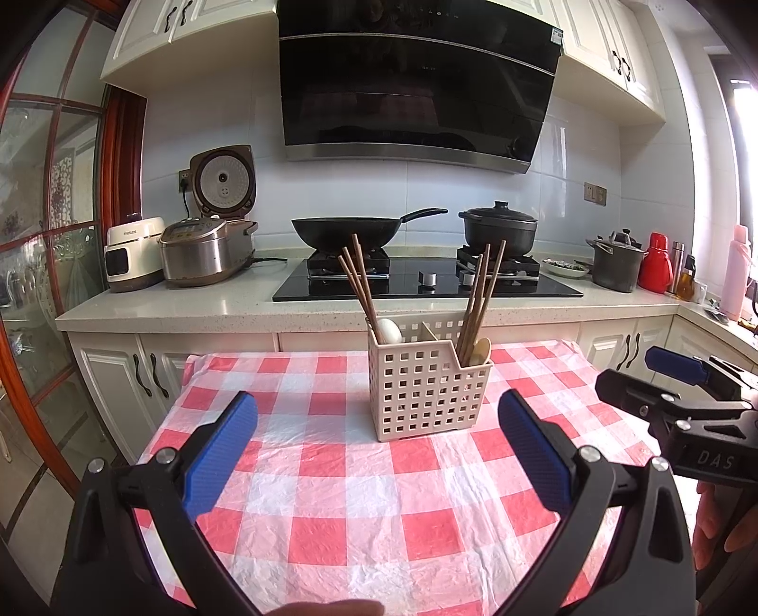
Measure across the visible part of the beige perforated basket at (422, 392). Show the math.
True size ≈ 16.0 cm
Opposite edges: (426, 314), (434, 432)
Size in pixels = sqrt((434 - 426)^2 + (432 - 314)^2) = 118 px
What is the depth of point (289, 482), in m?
0.29
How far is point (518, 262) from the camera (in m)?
0.79
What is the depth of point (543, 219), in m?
1.12
